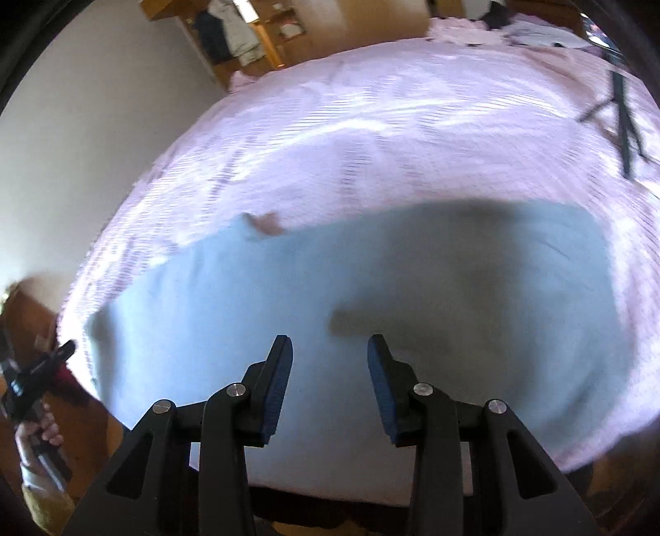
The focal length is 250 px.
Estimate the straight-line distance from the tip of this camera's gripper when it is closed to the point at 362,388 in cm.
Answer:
3.3

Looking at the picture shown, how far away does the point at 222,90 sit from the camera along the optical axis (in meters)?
2.494

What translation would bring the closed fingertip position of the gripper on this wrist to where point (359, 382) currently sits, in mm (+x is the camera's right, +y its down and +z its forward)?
(16, 24, 7)

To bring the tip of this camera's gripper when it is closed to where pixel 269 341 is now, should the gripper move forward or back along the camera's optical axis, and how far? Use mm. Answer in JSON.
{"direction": "forward", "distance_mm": 38}

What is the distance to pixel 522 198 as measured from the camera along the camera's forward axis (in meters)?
0.146

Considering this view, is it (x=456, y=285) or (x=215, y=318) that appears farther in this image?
(x=215, y=318)

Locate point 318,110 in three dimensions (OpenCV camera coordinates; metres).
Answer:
(-0.019, -0.279, 0.360)

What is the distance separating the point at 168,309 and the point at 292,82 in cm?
81.8

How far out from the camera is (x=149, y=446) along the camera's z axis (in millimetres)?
49

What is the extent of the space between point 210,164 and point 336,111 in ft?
0.807

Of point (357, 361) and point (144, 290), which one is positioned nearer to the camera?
point (357, 361)

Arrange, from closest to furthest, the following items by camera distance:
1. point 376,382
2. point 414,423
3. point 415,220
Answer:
point 414,423
point 376,382
point 415,220

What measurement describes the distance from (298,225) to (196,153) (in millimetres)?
484

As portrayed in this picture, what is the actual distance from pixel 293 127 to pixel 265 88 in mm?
695

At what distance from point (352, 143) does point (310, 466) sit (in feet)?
0.969

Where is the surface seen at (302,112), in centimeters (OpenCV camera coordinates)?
(-4.8, -29.4, 38.3)

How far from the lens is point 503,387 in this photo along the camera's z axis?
0.333ft

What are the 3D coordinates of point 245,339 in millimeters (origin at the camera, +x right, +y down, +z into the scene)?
(-61, 45, 174)

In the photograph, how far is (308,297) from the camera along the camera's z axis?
0.168 metres

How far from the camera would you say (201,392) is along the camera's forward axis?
0.528 feet

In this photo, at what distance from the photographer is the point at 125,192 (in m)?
1.443

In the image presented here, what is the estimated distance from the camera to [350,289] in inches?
6.25

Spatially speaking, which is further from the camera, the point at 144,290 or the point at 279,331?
the point at 144,290

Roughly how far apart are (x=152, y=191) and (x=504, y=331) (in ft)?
2.175

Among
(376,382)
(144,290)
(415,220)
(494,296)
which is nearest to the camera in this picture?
(376,382)

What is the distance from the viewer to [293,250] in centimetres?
18.7

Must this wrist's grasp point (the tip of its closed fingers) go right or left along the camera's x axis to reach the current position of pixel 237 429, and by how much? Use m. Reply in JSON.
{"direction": "left", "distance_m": 0.028}
